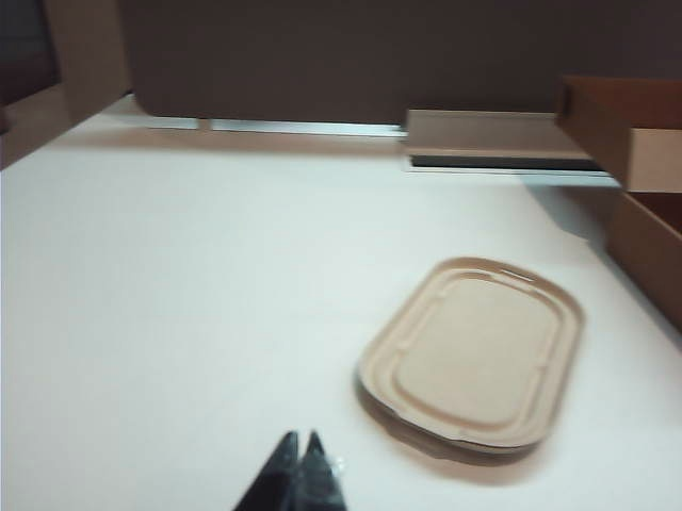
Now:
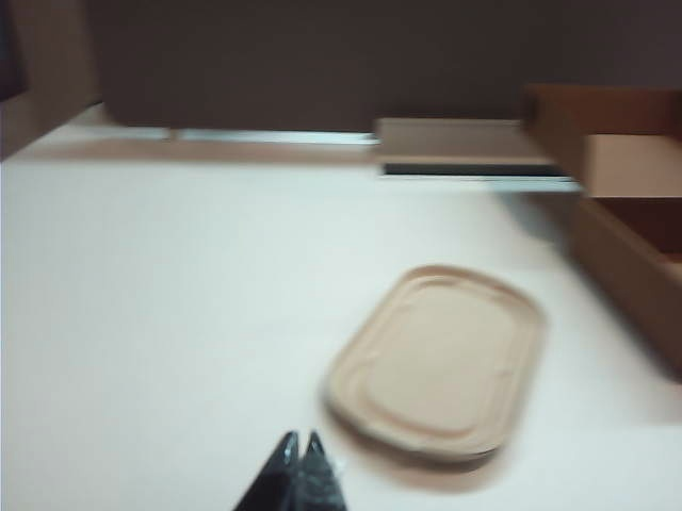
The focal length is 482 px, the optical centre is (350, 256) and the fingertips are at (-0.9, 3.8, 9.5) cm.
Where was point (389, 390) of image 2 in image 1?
[423, 381]
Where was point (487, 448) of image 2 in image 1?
[528, 442]
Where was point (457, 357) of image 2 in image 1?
[493, 349]
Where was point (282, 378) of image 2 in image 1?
[313, 366]
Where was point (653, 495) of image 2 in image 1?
out of view
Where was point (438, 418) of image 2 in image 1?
[475, 410]
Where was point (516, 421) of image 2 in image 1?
[557, 415]
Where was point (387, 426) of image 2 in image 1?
[421, 416]
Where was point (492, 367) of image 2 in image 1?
[531, 361]
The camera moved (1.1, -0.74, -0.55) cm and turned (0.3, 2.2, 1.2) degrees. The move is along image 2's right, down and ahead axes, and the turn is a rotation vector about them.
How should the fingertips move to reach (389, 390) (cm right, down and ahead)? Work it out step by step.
Same point in image 1: (423, 381)
Lens distortion: small
Corrected for the turn = (423, 381) rotated by (-0.3, -2.2, -1.2) degrees = (407, 382)
Shift in x = 407 - 389 = 18 px
Pixels from centre = 407 - 350 = 57 px
Depth = (focal length * move right - pixels from centre * move ahead) / shift = (482 * 1.1 - 57 * (-0.55)) / 18 = (530.2 - (-31.35)) / 18 = 561.55 / 18 = 31.2 cm
Right of the camera = (x - centre x) * depth / focal length = (389 - 350) * 31.2 / 482 = 2.5 cm
Down from the camera = (y - centre y) * depth / focal length = (390 - 256) * 31.2 / 482 = 8.7 cm
Offset = (right, down, depth) - fingertips = (2.5, 8.7, 31.2) - (-0.9, 3.8, 9.5) = (3.4, 4.9, 21.7) cm
Would the fingertips close on that exact spot? no
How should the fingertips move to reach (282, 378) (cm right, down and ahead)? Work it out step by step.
Same point in image 1: (313, 366)
Lens distortion: small
Corrected for the turn = (313, 366) rotated by (-0.3, -2.2, -1.2) degrees = (297, 370)
Shift in x = 297 - 282 = 15 px
Pixels from centre = 297 - 350 = -53 px
Depth = (focal length * move right - pixels from centre * move ahead) / shift = (482 * 1.1 - (-53) * (-0.55)) / 15 = (530.2 - 29.15) / 15 = 501.05 / 15 = 33.4 cm
Right of the camera = (x - centre x) * depth / focal length = (282 - 350) * 33.4 / 482 = -4.7 cm
Down from the camera = (y - centre y) * depth / focal length = (378 - 256) * 33.4 / 482 = 8.5 cm
Offset = (right, down, depth) - fingertips = (-4.7, 8.5, 33.4) - (-0.9, 3.8, 9.5) = (-3.8, 4.7, 23.9) cm
Would the fingertips close on that exact spot? no
